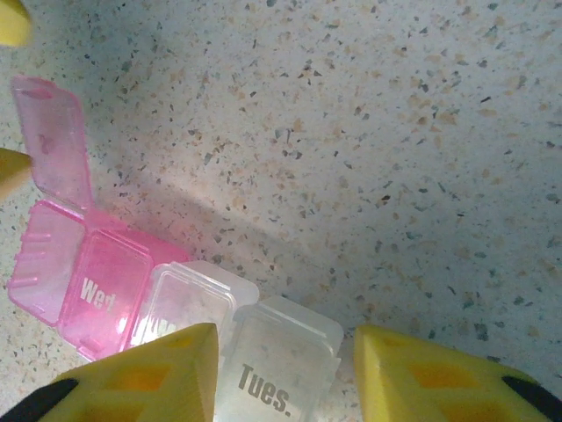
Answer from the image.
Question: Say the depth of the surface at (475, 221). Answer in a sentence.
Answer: Looking through the camera, the surface at (475, 221) is about 9.4 cm away.

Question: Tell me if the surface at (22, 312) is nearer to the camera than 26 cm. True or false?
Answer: true

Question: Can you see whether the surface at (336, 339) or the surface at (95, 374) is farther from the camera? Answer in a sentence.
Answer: Between the surface at (336, 339) and the surface at (95, 374), the more distant from the lens is the surface at (336, 339).

